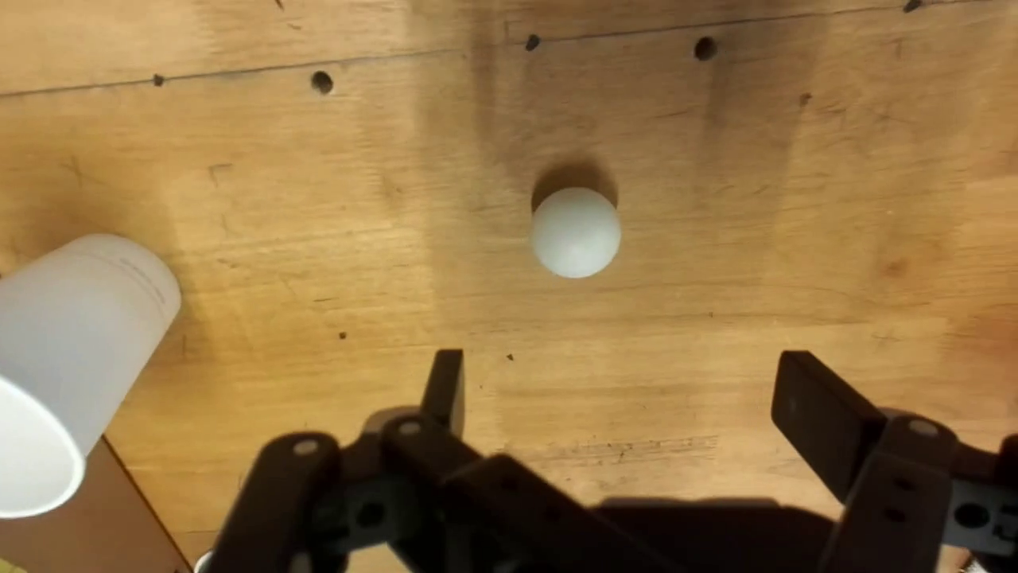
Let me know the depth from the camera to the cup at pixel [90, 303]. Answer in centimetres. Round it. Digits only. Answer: 25
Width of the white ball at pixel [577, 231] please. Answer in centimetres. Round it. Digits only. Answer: 4
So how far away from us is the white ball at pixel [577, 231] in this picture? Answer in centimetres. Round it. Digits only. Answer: 24
